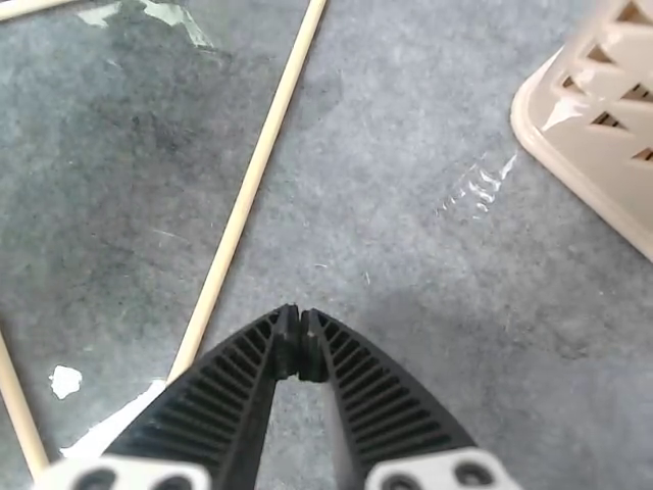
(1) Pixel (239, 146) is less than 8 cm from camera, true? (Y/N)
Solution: N
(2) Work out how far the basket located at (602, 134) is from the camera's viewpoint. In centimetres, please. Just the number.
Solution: 14.1
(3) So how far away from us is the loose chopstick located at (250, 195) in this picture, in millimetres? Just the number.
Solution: 170
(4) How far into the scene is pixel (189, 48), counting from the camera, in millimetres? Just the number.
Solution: 184
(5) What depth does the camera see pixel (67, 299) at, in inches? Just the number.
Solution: 6.6
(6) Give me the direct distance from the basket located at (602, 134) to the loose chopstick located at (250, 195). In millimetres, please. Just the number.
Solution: 118
